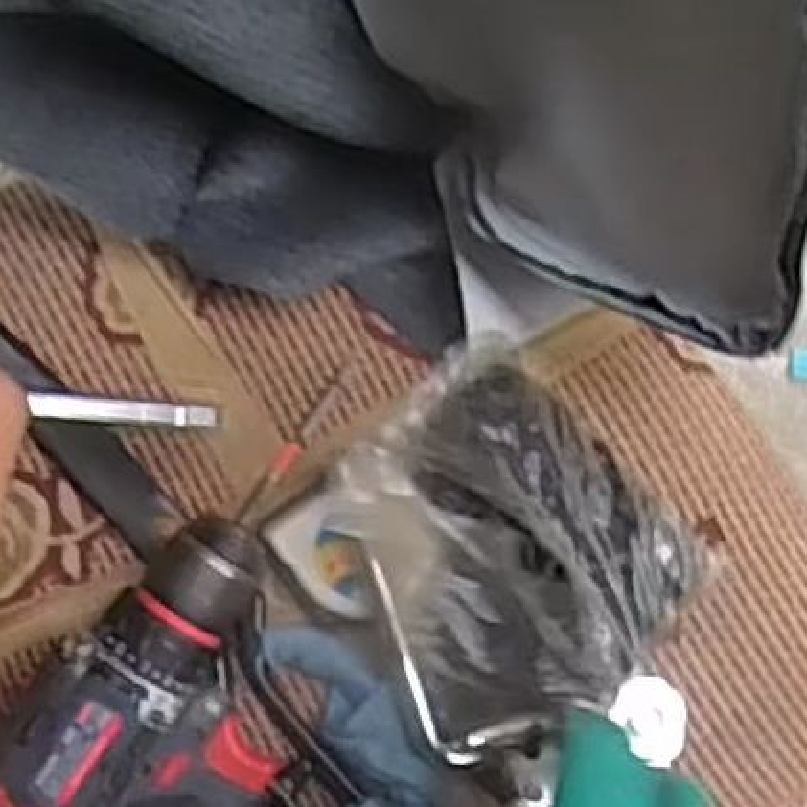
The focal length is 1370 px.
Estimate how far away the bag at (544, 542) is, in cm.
52.1
